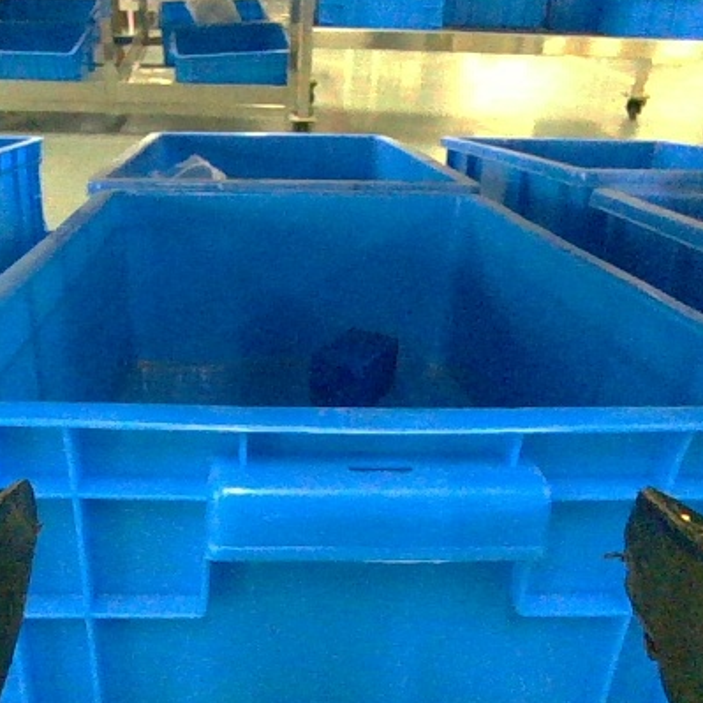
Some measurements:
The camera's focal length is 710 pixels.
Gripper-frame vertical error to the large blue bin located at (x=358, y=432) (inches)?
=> 2.2 down
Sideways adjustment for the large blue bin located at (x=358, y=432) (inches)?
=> 0.7 right
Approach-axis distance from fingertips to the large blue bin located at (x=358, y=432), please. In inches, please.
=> 3.8
